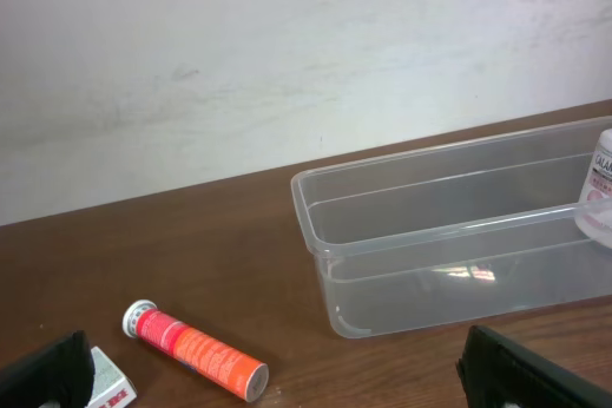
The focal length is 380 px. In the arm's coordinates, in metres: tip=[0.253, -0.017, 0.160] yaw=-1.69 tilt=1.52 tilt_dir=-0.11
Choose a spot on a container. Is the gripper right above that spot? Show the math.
Container: at (446, 239)
Spot straight below the gripper: below the picture
Offset right in the picture: about 0.098 m
Offset up in the picture: about 0.145 m
Picture right, in the arm's axes = (cos(yaw), sin(yaw)) = (cos(-1.69), sin(-1.69)) = (-0.119, -0.993)
Picture up, in the arm's axes = (-sin(yaw), cos(yaw)) = (0.993, -0.119)
Move = offset right * picture right + offset up * picture up = 0.098 * (-0.119, -0.993) + 0.145 * (0.993, -0.119) = (0.132, -0.115) m
New position = tip + move = (0.253, -0.017) + (0.132, -0.115) = (0.385, -0.132) m
Length of the move = sqrt(0.132^2 + (-0.115)^2) = 0.175 m
Lined up (within 0.02 m)? 0.175 >= 0.02, so no
